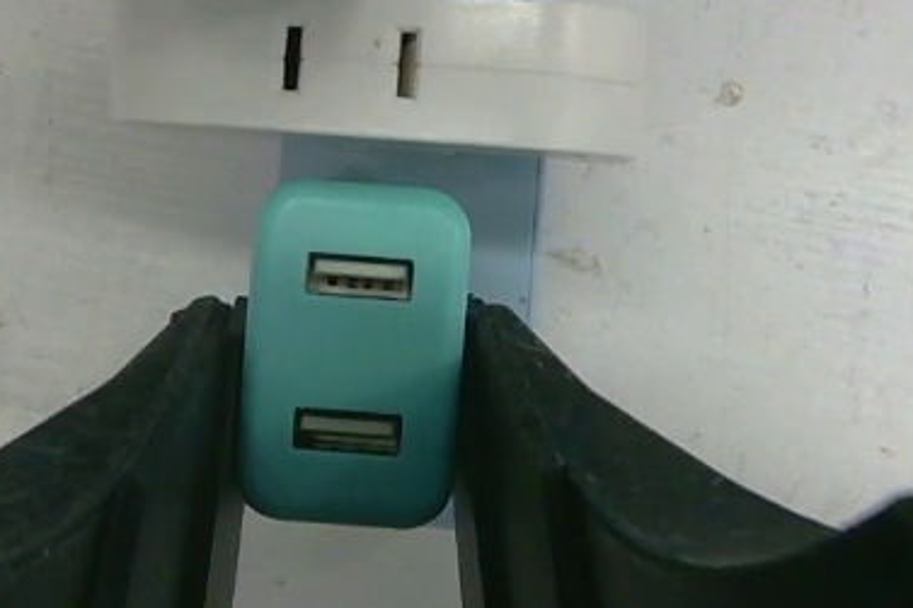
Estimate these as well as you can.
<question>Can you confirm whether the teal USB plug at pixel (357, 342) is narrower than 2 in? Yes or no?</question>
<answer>yes</answer>
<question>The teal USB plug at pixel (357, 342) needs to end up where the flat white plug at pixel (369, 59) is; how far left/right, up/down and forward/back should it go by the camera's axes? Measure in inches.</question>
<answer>right by 0.1, up by 1.3, back by 0.0</answer>
